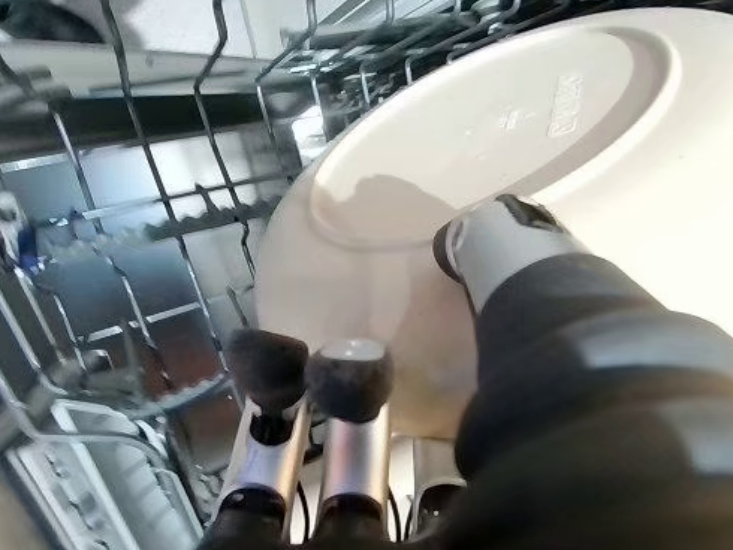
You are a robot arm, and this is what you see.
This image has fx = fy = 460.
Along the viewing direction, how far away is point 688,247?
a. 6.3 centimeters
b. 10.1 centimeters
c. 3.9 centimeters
b.

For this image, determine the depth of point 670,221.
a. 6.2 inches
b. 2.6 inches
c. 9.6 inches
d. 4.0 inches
d.

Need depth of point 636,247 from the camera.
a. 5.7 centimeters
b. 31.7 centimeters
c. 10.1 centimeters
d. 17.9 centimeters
c.

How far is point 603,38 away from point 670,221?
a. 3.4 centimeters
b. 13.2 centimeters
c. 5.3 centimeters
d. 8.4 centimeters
d.

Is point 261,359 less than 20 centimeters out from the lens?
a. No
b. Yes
b.

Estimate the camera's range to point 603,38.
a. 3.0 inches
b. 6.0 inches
b.

